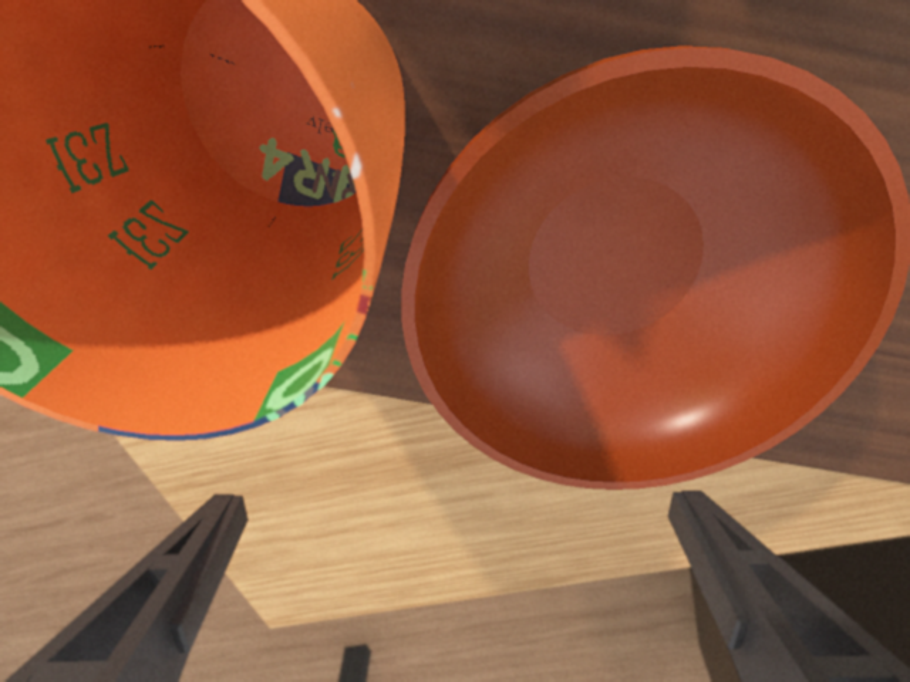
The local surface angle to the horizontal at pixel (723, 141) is 31°.
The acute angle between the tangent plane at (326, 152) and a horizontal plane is 0°.
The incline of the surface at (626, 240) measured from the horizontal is 0°.
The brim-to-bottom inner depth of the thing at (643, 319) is 1.6 inches.
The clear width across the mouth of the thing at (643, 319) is 5.3 inches.
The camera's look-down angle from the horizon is 58°.
